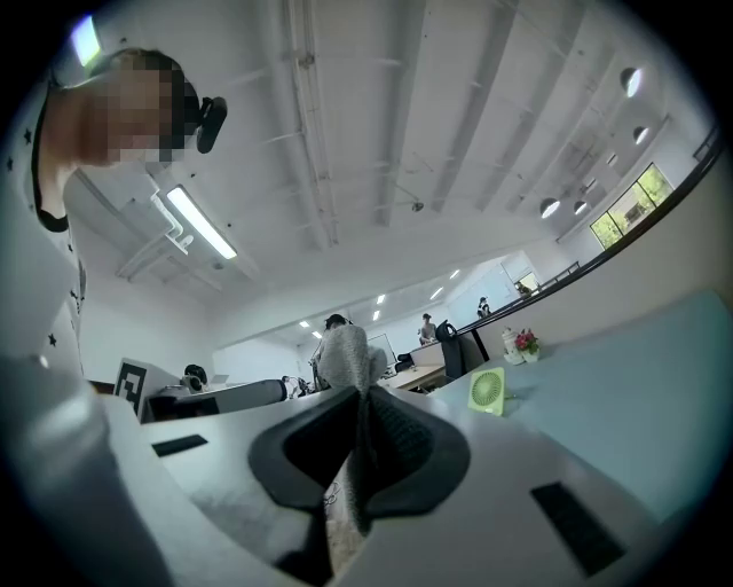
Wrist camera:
What's the z-distance of the point at <394, 231> from the camera?

3.45m.

Camera-wise, the point at <247, 333> or the point at <448, 358>, which is closer?

The point at <448, 358>.

Order the point at <244, 336> and the point at <411, 231> by distance to the camera: which is closest?

The point at <244, 336>.

